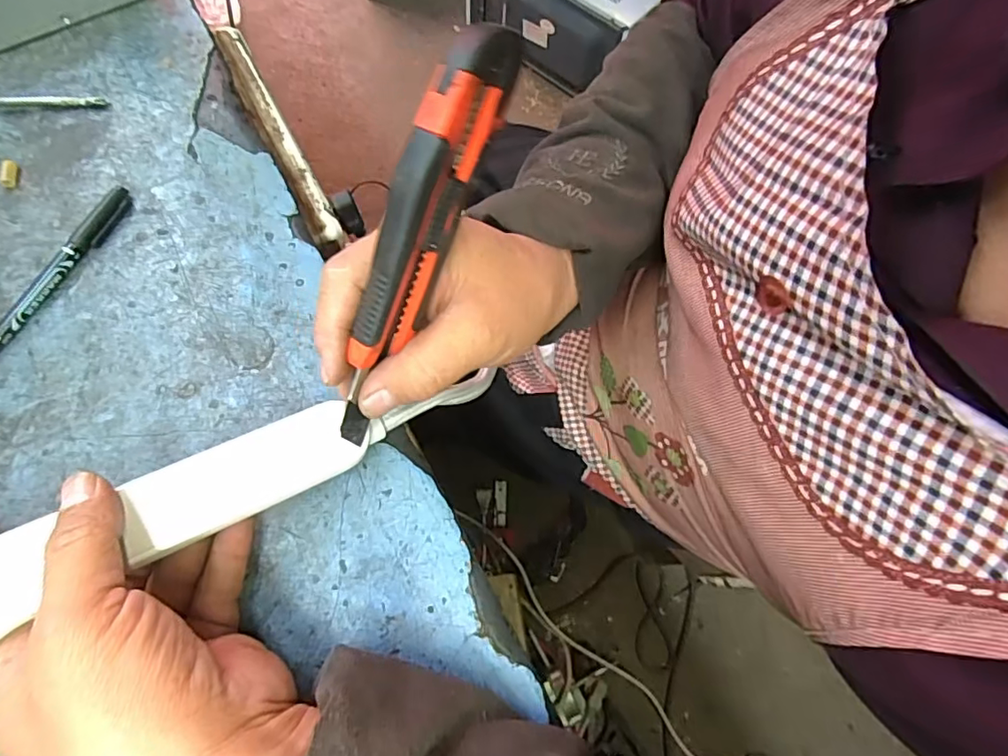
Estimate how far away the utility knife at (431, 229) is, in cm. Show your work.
Edges: (500, 26), (340, 434)
Real size across the view: about 17.8 cm
Apparent size = sqrt((500 - 340)^2 + (434 - 26)^2) = 438 px
Focal length: about 560 px
Depth = focal length * real size / apparent size = 560 * 17.8 / 438 = 22.8 cm
